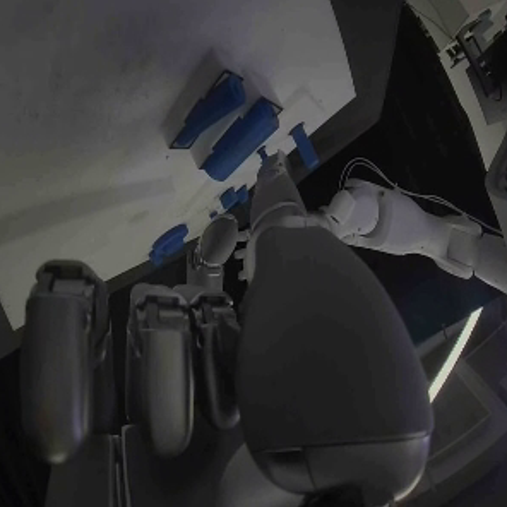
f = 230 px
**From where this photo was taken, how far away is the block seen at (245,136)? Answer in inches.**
About 6.2 in.

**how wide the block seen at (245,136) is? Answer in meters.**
About 0.022 m.

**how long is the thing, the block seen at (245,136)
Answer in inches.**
I'd guess 2.6 in.

